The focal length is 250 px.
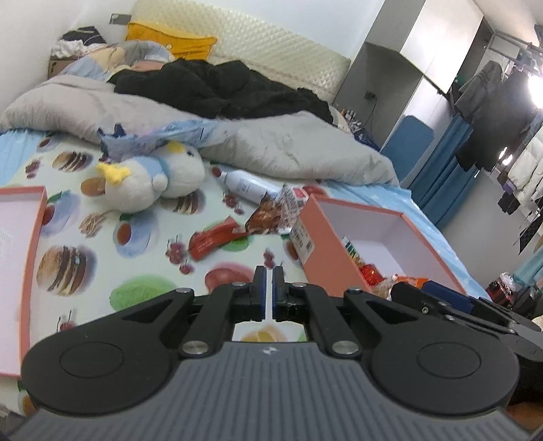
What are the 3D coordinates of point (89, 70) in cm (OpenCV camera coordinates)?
(-84.7, -66.2, 80.4)

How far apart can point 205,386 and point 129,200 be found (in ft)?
1.371

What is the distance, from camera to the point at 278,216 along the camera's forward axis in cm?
56.2

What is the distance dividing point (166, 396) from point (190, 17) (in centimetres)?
204.7

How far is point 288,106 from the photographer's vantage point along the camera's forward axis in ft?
3.212

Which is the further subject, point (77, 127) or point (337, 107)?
point (337, 107)

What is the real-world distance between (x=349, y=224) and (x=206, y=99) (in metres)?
0.563

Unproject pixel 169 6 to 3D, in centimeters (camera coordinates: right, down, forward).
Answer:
(-73.3, -148.6, 125.5)

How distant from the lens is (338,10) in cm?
159.0

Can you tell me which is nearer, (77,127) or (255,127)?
(77,127)

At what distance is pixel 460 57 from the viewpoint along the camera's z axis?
1.504m

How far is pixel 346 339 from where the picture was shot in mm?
63

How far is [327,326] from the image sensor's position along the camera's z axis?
0.070 m

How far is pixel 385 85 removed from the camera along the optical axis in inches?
79.10

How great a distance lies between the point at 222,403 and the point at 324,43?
2.344m

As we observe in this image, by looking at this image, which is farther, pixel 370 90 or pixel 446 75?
pixel 370 90

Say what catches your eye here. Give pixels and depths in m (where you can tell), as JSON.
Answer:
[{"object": "red snack packet", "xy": [214, 239], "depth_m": 0.444}, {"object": "plush duck", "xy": [149, 176], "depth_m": 0.410}, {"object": "white bottle", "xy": [246, 185], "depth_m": 0.591}, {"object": "pink box lid", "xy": [29, 251]}, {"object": "grey duvet", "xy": [278, 146], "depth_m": 0.790}]

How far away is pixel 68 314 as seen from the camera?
241 millimetres
